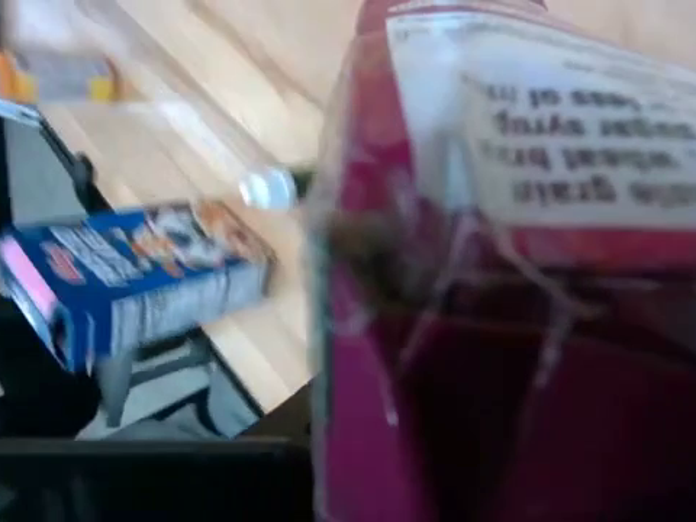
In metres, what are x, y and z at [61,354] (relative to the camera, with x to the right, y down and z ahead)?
(-0.140, 0.046, 0.242)

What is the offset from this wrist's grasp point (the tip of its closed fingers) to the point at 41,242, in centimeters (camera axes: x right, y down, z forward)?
(-17.8, -2.9, 14.8)

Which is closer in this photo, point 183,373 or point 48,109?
point 48,109

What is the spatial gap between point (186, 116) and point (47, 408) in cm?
66.2

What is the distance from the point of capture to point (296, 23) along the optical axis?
9.82 inches

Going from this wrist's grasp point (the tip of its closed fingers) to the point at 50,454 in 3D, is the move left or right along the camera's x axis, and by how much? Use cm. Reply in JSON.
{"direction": "left", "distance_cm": 4.3}

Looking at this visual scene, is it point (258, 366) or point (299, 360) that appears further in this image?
point (258, 366)

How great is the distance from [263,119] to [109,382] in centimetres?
72.2

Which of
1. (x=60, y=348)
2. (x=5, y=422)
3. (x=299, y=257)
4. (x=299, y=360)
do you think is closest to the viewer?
(x=60, y=348)

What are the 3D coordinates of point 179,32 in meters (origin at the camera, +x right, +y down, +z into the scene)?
(-0.112, -0.153, 0.325)

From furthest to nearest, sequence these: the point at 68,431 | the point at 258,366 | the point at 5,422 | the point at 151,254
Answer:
1. the point at 68,431
2. the point at 5,422
3. the point at 258,366
4. the point at 151,254

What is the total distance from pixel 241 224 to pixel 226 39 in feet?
0.375

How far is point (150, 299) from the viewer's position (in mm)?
254

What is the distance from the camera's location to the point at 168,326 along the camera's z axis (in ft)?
0.910

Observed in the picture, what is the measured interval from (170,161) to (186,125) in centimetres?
4.2

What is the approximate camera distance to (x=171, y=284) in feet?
0.856

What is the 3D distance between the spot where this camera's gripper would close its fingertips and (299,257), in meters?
0.196

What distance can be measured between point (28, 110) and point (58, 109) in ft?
0.241

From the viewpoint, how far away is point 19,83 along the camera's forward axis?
362 mm

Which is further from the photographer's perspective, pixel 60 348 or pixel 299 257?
pixel 299 257

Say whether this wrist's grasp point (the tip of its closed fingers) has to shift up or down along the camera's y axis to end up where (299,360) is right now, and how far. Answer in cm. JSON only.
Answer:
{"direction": "down", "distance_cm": 4.8}

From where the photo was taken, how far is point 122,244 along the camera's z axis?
10.76 inches

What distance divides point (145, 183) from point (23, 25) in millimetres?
263

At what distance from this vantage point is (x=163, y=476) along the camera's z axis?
0.036 m

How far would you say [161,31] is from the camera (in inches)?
13.38

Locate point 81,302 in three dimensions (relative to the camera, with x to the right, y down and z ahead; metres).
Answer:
(-0.125, 0.020, 0.232)

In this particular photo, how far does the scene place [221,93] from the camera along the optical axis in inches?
12.17
